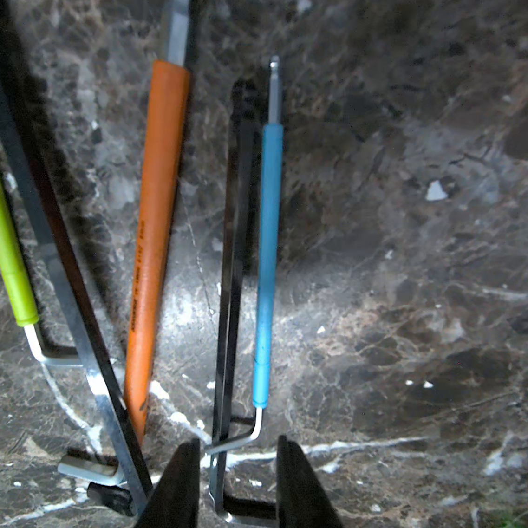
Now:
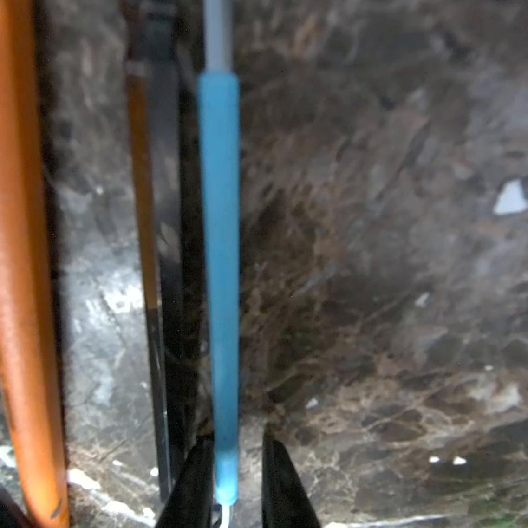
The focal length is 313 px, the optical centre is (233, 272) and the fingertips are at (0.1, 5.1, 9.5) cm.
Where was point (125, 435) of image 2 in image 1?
[193, 352]
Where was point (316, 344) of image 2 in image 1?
[324, 284]
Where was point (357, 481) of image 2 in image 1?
[354, 400]
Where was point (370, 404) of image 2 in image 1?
[360, 332]
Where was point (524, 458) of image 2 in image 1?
[475, 384]
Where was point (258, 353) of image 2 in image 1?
[286, 290]
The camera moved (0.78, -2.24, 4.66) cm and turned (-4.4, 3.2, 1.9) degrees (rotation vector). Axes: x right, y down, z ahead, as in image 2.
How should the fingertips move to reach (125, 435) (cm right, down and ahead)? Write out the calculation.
In image 1: (193, 352)
Lens distortion: small
Without the rotation = (193, 352) rotated by (4.4, -3.2, -1.9) degrees = (178, 329)
Shift in y = 329 - 435 = -106 px
Pixels from centre = 329 - 272 = 57 px
Depth = (focal length * move down - pixels from centre * move ahead) / shift = (313 * (-2.24) - 57 * 4.66) / (-106) = (-701.12 - 265.62) / (-106) = -966.74 / (-106) = 9.1 cm
Right of the camera ≈ -3.2 cm
Down from the camera ≈ 4.4 cm
From the fingertips = (right, down, depth) - fingertips = (-3.2, 4.4, 9.1) - (0.1, 5.1, 9.5) = (-3.3, -0.7, -0.4) cm
Between the fingers? maybe
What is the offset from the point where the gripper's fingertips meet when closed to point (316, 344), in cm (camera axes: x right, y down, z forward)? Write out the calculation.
In image 1: (324, 284)
Lens distortion: small
Without the rotation = (324, 284) rotated by (4.4, -3.2, -1.9) degrees = (305, 257)
Shift in y = 257 - 344 = -87 px
Pixels from centre = 257 - 272 = -15 px
Depth = (focal length * move down - pixels from centre * move ahead) / shift = (313 * (-2.24) - (-15) * 4.66) / (-87) = (-701.12 - (-69.9)) / (-87) = -631.22 / (-87) = 7.3 cm
Right of the camera = (x - centre x) * depth / focal length = (316 - 233) * 7.3 / 313 = 1.9 cm
Down from the camera = (y - centre y) * depth / focal length = (344 - 272) * 7.3 / 313 = 1.7 cm
From the fingertips = (right, down, depth) - fingertips = (1.9, 1.7, 7.3) - (0.1, 5.1, 9.5) = (1.8, -3.4, -2.2) cm
Between the fingers? no
